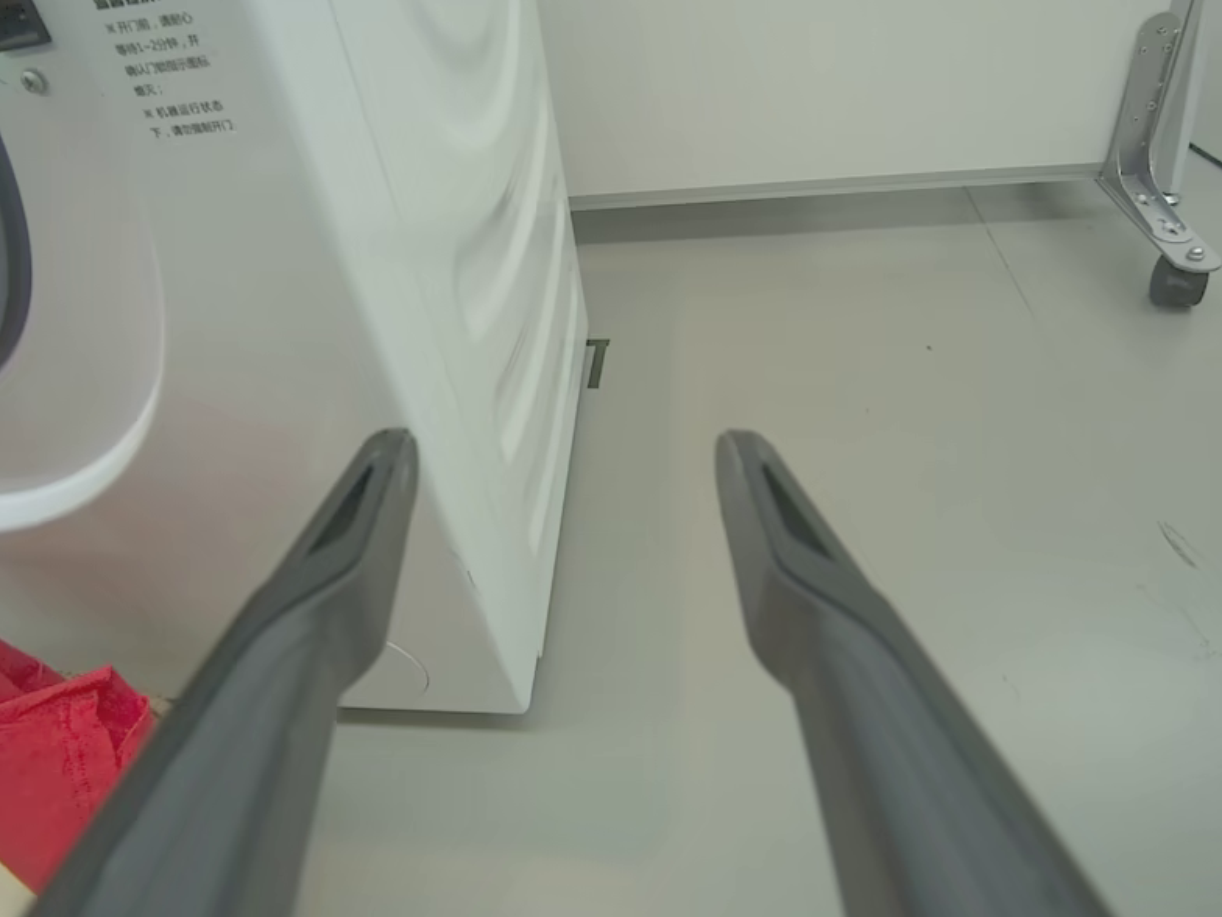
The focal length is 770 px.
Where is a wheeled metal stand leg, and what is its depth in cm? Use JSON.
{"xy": [1129, 178], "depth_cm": 74.4}
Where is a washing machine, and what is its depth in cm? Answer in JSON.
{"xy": [123, 58], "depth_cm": 21.8}
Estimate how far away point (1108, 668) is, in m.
0.454
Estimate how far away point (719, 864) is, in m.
0.406
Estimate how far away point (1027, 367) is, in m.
0.657
